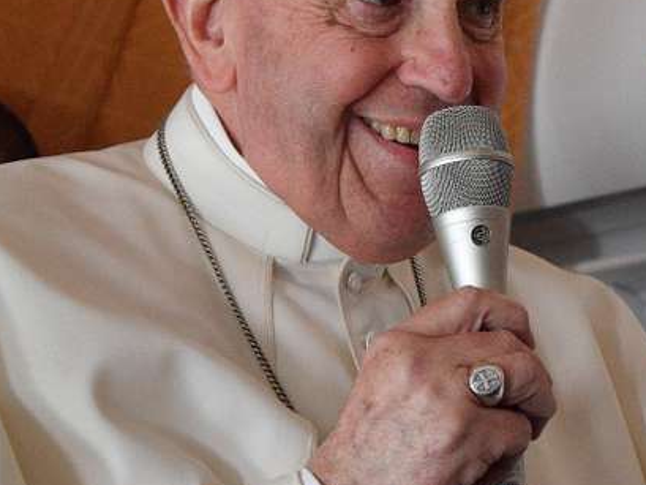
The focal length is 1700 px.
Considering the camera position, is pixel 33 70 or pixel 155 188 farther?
pixel 33 70

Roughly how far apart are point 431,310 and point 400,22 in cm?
60

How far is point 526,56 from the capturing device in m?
4.40

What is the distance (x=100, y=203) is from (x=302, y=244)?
0.97 feet

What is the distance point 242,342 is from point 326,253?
8.1 inches

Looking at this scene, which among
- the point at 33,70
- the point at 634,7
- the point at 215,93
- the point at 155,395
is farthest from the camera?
the point at 634,7

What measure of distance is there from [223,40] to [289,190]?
11.2 inches

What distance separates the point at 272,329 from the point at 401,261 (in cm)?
23

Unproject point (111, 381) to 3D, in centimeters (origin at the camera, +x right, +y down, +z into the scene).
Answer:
(-26, 17, 212)

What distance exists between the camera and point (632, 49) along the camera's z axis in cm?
427

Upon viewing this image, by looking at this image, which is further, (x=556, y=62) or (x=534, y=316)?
(x=556, y=62)

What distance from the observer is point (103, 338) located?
7.07 ft

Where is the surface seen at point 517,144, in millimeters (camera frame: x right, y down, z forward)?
(510, -257, 4430)

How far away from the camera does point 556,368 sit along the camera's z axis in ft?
8.22

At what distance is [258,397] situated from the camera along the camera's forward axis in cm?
216

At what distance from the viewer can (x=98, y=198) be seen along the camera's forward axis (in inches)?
97.5

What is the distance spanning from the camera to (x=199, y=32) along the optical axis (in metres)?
2.53

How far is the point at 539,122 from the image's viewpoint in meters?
4.44

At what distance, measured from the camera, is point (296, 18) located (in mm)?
2328

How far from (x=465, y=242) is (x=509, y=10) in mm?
2637

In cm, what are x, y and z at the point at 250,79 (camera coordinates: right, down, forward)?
(-10, -23, 241)

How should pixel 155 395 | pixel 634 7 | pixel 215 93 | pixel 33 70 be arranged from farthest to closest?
pixel 634 7, pixel 33 70, pixel 215 93, pixel 155 395

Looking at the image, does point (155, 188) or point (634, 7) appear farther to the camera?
point (634, 7)
